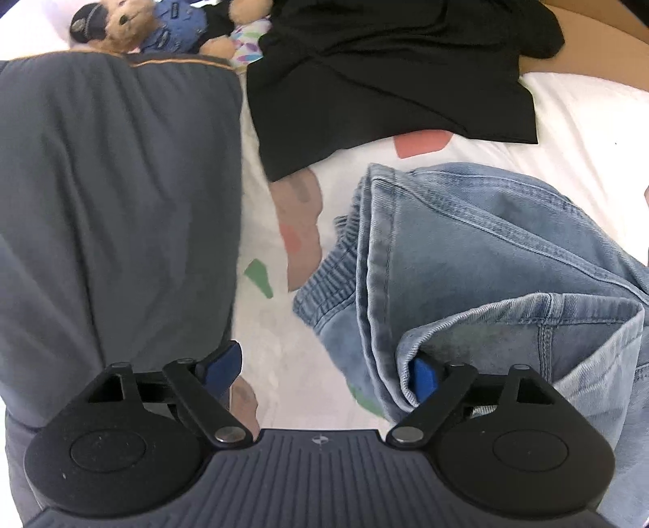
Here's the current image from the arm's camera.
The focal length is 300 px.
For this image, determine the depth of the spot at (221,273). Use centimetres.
That's 42 centimetres.
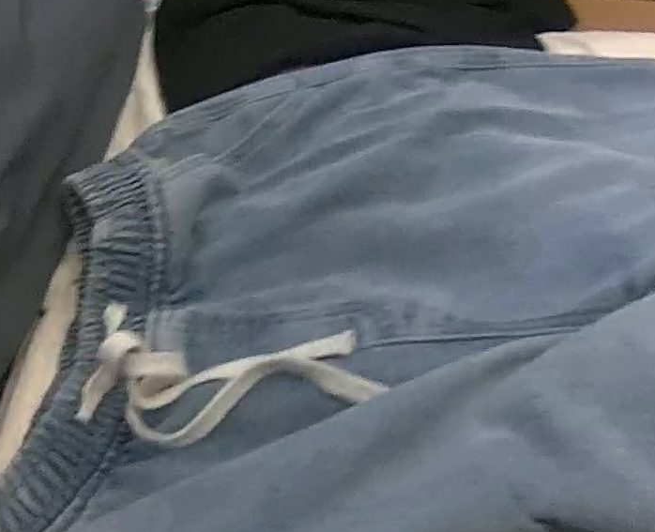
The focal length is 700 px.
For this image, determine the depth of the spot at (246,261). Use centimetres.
That's 40 centimetres.
